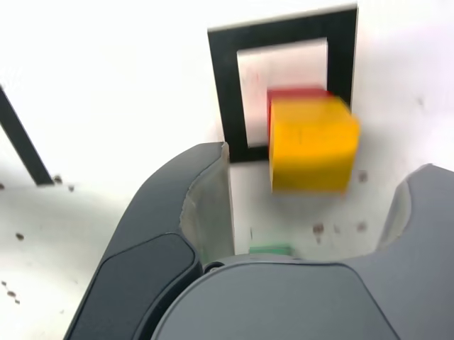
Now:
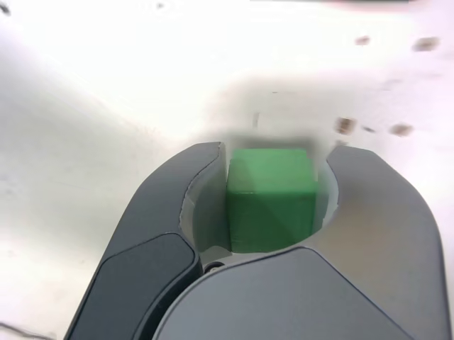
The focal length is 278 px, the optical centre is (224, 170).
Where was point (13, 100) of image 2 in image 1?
[79, 235]
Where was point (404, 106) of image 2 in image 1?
[359, 213]
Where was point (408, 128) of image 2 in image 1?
[366, 226]
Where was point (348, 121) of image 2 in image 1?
[319, 226]
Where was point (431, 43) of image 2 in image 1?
[366, 176]
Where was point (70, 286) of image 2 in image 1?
out of view
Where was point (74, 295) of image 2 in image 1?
out of view
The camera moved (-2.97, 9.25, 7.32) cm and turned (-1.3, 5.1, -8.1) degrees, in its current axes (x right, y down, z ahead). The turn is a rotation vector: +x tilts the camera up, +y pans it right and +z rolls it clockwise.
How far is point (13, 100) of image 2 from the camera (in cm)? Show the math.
In image 1: (79, 235)
Lens distortion: small
Without the rotation = (79, 235) rotated by (1.3, -5.1, 8.1) degrees = (39, 208)
Disparity in y = 208 - 100 = 108 px
Pixels from centre = 208 - 170 = 38 px
Depth = (focal length * move down - pixels from centre * move ahead) / disparity = (278 * 9.25 - 38 * 7.32) / 108 = (2571.5 - 278.16) / 108 = 2293.34 / 108 = 21.2 cm
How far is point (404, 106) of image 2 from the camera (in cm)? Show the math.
In image 1: (359, 213)
Lens distortion: small
Without the rotation = (359, 213) rotated by (1.3, -5.1, 8.1) degrees = (323, 221)
Disparity in y = 221 - 106 = 115 px
Pixels from centre = 221 - 170 = 51 px
Depth = (focal length * move down - pixels from centre * move ahead) / disparity = (278 * 9.25 - 51 * 7.32) / 115 = (2571.5 - 373.32) / 115 = 2198.18 / 115 = 19.1 cm
